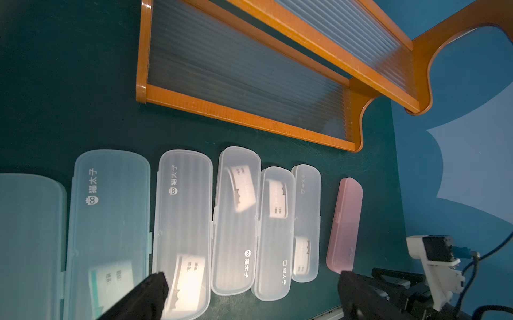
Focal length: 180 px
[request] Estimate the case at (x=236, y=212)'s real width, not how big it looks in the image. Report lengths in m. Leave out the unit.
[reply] 0.07
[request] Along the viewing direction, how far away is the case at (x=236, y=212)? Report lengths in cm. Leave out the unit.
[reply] 28
